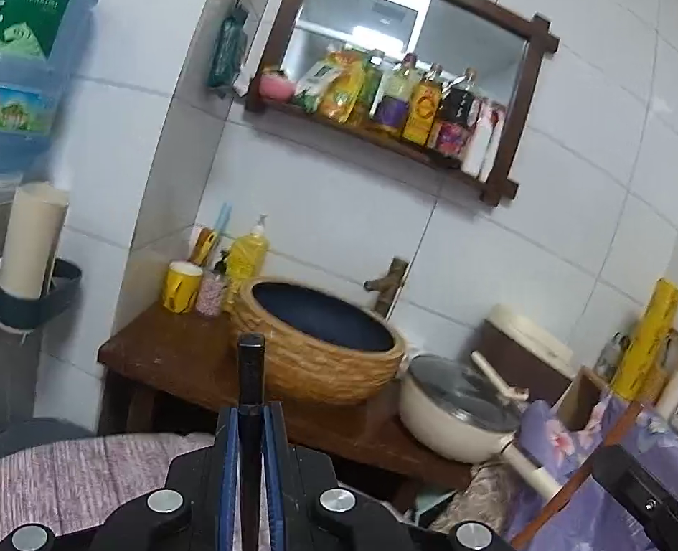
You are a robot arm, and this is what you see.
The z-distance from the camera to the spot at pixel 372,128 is 102 cm.
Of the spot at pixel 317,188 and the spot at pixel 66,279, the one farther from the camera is the spot at pixel 317,188.
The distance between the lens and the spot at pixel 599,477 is 16 cm.
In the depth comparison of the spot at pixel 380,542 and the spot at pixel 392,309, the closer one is the spot at pixel 380,542.
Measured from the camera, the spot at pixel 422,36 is 103 cm away.
